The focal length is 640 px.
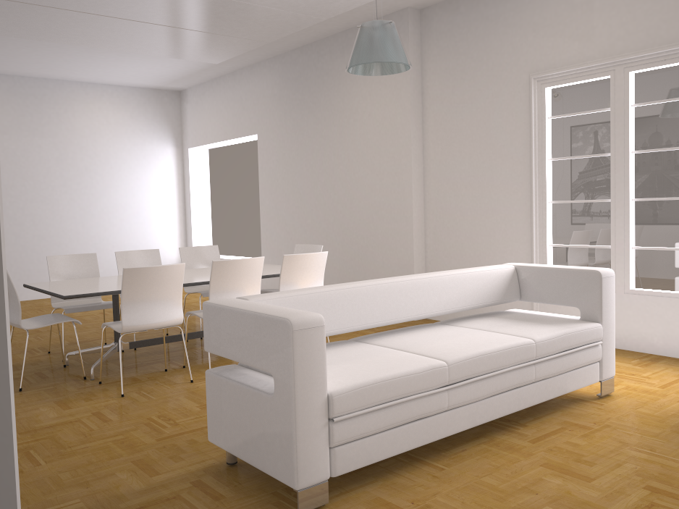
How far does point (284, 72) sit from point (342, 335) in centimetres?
424

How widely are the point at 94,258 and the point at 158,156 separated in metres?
5.34

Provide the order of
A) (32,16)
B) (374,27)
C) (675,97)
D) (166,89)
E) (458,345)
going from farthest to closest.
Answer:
(166,89) > (32,16) > (675,97) > (374,27) > (458,345)

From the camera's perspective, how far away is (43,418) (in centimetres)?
413

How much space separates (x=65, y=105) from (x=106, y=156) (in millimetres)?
1025

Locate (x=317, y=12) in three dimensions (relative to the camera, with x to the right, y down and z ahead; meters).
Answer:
(-0.23, -2.50, 6.60)

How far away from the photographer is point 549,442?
11.5 ft

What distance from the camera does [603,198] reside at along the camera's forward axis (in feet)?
18.8

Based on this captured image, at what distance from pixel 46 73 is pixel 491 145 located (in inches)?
277

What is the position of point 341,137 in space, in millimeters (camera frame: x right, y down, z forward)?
(22, -1477, 8117)

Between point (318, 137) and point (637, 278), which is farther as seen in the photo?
point (318, 137)

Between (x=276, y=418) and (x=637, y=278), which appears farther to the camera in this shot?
(x=637, y=278)

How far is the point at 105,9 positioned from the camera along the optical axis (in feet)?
20.6

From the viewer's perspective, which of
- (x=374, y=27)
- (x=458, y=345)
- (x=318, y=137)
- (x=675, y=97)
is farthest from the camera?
(x=318, y=137)

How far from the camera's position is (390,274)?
7586mm

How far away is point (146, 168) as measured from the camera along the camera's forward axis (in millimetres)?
11199

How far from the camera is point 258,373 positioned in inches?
125

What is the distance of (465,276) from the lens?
431cm

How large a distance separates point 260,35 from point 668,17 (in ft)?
13.9

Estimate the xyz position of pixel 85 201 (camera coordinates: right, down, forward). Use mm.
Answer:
(-4202, -876, 10559)

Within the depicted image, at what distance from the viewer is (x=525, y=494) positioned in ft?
9.49

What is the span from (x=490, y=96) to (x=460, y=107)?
0.40 metres

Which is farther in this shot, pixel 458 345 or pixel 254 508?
pixel 458 345
